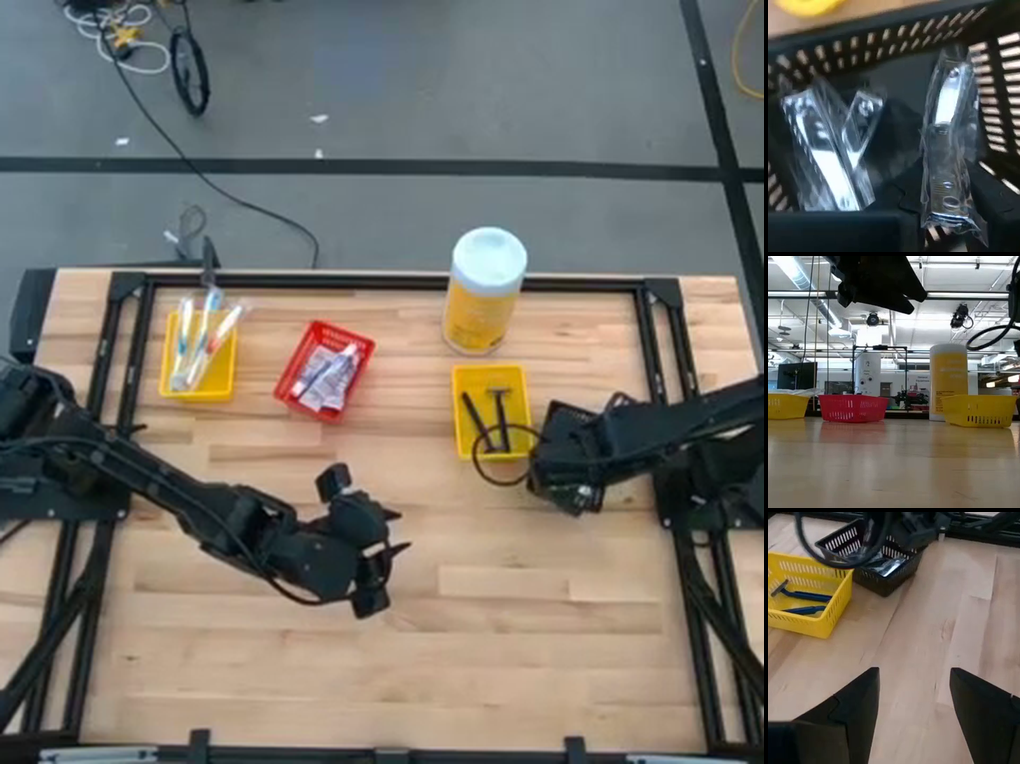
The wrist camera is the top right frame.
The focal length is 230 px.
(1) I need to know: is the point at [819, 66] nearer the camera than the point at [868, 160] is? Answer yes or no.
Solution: Yes.
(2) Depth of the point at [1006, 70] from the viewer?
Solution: Roughly 12.2 cm.
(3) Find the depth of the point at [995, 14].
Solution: Roughly 10.7 cm.
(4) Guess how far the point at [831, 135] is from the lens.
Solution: Roughly 11.9 cm.
